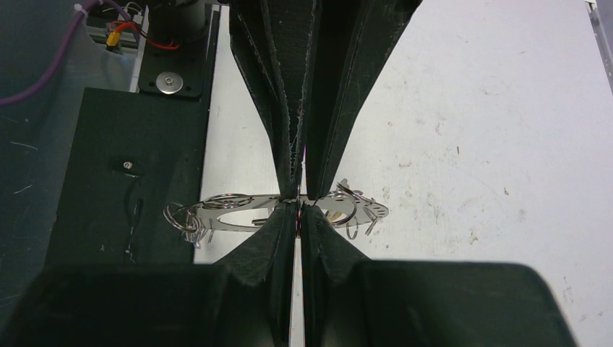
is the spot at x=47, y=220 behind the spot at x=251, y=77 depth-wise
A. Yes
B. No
A
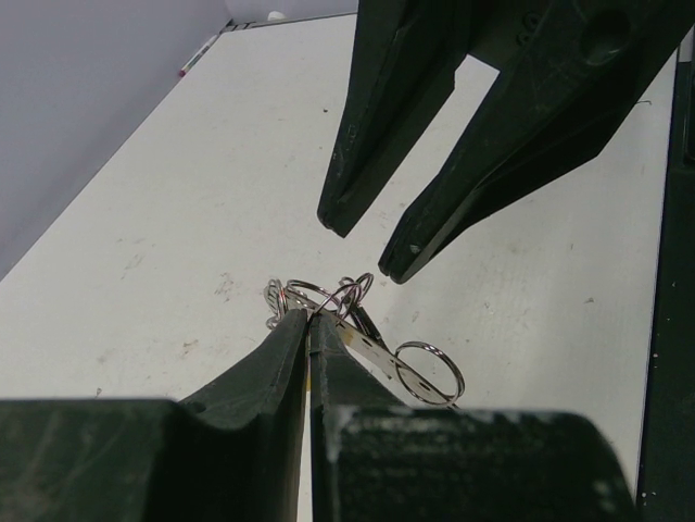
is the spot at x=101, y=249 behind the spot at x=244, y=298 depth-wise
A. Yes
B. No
A
